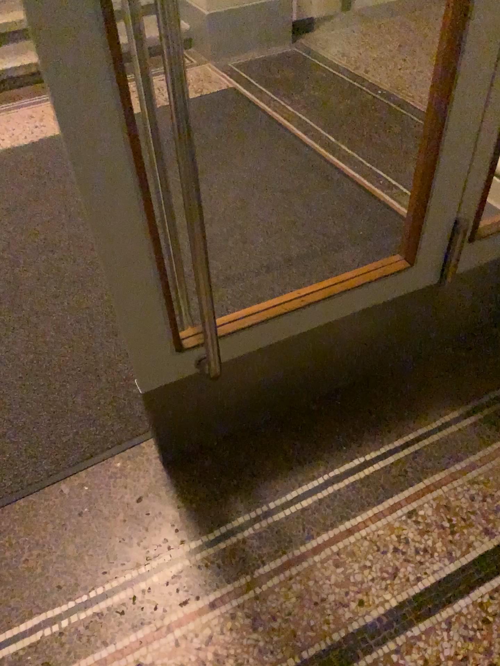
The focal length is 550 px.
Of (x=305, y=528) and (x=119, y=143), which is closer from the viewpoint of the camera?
(x=119, y=143)

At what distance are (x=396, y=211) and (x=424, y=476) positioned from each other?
1201 mm

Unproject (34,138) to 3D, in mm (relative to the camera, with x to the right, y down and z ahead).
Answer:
(-1127, -987, 2898)

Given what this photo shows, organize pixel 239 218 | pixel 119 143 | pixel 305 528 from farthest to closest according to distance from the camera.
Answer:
pixel 239 218
pixel 305 528
pixel 119 143

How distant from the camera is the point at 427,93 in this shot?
44.2 inches

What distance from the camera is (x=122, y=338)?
1.14 m

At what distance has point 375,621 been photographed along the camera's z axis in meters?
1.21

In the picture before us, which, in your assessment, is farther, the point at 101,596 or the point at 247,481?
the point at 247,481

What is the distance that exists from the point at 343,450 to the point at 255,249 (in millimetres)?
927

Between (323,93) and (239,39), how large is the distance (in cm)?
80

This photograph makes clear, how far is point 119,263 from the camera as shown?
1.01 metres

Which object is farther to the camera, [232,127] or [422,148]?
[232,127]

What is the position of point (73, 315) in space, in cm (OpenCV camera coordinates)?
(-62, -4, 194)

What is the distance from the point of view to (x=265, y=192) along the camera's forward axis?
2432mm

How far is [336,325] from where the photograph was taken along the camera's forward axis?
4.67 feet

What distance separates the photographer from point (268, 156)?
2662 millimetres

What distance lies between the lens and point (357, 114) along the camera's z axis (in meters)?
2.93

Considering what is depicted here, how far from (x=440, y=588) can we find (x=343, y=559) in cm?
22

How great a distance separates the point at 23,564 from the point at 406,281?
46.4 inches

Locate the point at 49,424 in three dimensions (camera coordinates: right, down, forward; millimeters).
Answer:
(-582, 287, 1615)

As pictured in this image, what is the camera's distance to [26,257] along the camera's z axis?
86.2 inches

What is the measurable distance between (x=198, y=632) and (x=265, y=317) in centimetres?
72

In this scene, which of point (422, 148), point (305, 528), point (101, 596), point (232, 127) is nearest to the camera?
point (422, 148)
